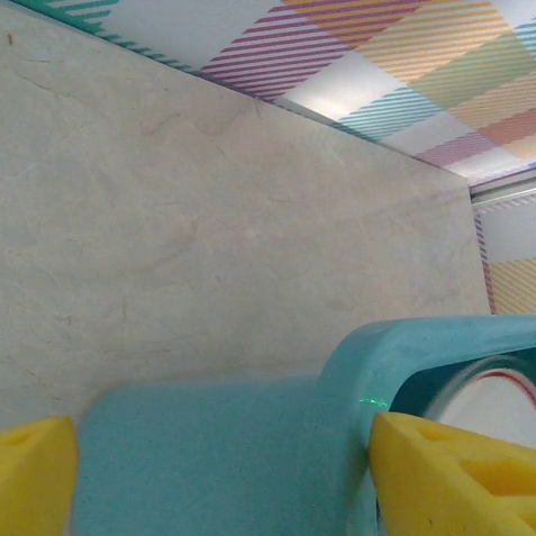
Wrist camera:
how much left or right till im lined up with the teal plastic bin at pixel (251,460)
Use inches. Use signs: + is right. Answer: +0.4
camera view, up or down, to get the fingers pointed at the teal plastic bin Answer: down
